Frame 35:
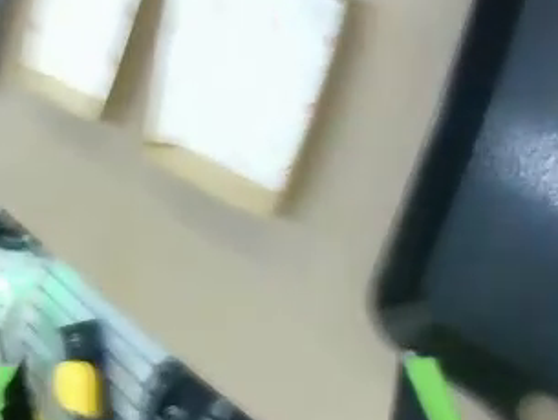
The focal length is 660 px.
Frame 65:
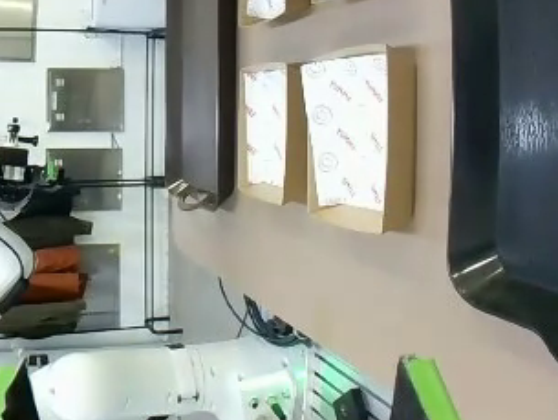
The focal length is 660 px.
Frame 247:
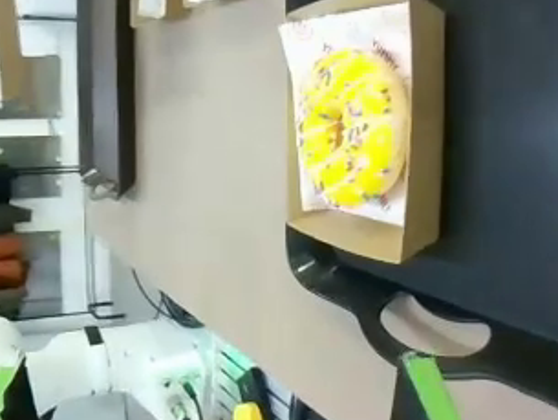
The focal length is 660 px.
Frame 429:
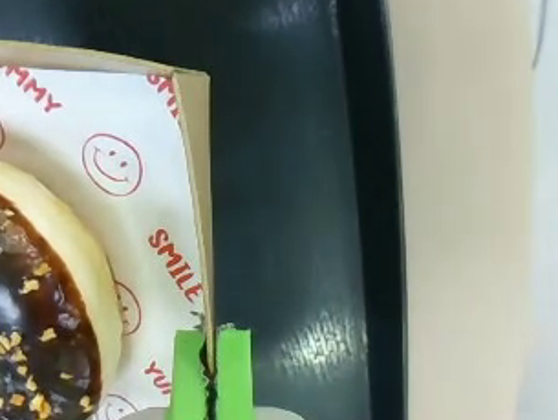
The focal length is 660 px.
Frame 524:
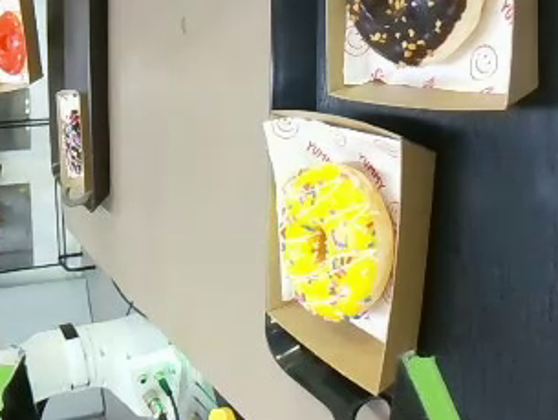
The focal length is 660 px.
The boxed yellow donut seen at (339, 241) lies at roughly 14.9 in from the camera.
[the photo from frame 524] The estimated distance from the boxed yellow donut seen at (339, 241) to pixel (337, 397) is 4.5 in.
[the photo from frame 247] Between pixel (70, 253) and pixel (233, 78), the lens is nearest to pixel (233, 78).
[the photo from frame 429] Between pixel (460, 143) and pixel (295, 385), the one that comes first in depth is pixel (460, 143).
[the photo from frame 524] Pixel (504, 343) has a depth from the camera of 12.7 in.
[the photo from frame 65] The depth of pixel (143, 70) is 167.3 in.
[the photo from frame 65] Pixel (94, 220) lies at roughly 165.4 in from the camera.
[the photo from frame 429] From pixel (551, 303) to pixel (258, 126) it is 51.5 in.
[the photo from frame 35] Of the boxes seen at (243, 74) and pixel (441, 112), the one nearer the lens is pixel (441, 112).
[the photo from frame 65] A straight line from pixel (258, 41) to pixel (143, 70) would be 143.2 in long.
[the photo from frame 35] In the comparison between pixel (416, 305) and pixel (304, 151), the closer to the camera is pixel (416, 305).
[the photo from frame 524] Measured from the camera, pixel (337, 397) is 16.8 in away.
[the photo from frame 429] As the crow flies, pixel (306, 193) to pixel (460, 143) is 3.3 in.
